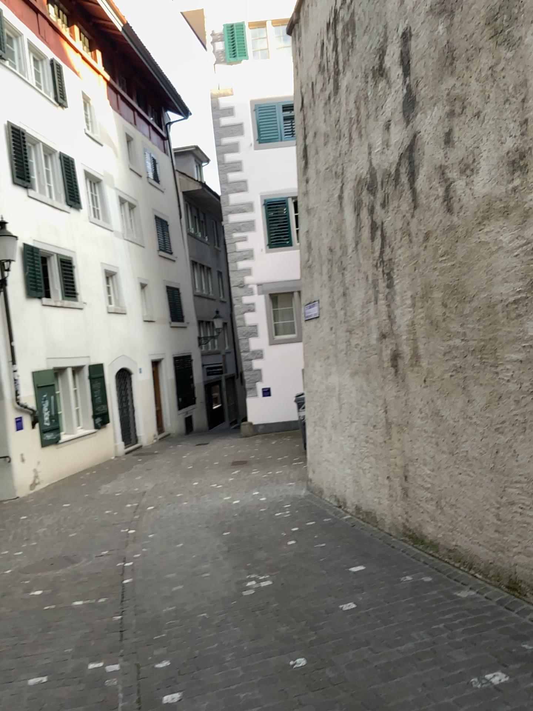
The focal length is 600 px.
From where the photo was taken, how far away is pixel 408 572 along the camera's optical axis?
175 inches

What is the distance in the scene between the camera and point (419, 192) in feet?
15.0

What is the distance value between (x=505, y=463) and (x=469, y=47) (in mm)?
2648

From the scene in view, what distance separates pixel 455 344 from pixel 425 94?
1.85 metres

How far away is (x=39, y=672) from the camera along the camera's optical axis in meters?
3.56

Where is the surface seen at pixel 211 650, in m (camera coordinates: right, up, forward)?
(-0.33, -1.83, 3.61)

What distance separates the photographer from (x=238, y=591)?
4613 millimetres

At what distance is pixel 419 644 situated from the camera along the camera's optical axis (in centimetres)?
324

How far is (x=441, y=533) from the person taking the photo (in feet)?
15.3

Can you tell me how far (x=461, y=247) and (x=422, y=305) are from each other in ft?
2.65

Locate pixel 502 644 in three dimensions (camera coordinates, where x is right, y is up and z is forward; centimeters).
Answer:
(124, -155, 312)

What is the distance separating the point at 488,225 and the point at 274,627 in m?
2.85

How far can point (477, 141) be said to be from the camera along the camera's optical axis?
12.2ft

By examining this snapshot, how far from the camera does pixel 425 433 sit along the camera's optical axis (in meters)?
4.90

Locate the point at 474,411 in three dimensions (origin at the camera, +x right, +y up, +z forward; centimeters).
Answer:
(142, -43, 404)

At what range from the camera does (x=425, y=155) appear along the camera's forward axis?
4426 millimetres

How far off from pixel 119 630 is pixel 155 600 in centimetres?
57
